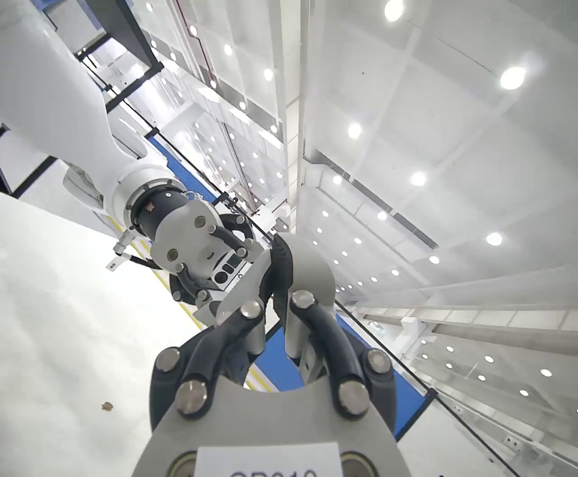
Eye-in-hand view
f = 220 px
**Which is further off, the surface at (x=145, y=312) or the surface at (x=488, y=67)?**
the surface at (x=488, y=67)

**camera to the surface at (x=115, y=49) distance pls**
3.50 m

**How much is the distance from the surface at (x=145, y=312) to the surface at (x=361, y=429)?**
0.54 m

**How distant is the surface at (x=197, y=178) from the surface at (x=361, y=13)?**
3.02 m

